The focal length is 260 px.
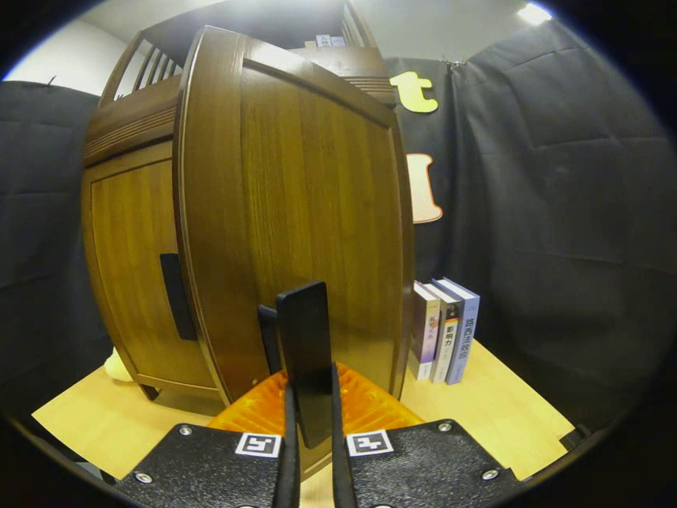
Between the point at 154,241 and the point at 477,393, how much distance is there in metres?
0.722

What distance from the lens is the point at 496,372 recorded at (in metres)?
0.481

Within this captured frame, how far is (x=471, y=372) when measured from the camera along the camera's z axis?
520mm

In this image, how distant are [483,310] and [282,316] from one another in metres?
0.944

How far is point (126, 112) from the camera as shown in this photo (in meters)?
0.254

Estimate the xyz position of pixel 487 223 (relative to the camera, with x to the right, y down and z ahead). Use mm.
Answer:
(549, -125, 808)

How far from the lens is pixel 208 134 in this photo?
0.378ft

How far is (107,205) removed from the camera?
283mm

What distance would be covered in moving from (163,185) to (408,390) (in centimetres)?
67.6

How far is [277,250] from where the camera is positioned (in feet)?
0.528

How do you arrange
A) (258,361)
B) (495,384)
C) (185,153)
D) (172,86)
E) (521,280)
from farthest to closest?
(521,280) > (495,384) > (172,86) > (258,361) > (185,153)

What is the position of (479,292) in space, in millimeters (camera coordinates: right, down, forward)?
(543, 166, 858)

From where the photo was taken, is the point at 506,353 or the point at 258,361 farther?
the point at 506,353

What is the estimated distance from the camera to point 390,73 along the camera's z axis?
0.878 meters

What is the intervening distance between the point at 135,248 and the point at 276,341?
0.327 metres

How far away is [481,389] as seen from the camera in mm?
439

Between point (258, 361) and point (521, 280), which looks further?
point (521, 280)

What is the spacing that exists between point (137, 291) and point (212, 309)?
32.4 cm

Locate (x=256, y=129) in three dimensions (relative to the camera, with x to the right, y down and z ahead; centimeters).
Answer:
(-5.1, -9.2, 14.0)

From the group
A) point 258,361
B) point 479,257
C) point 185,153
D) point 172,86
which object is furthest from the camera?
point 479,257

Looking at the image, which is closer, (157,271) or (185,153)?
(185,153)

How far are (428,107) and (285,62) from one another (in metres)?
1.053

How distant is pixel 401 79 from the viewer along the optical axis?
34.59 inches
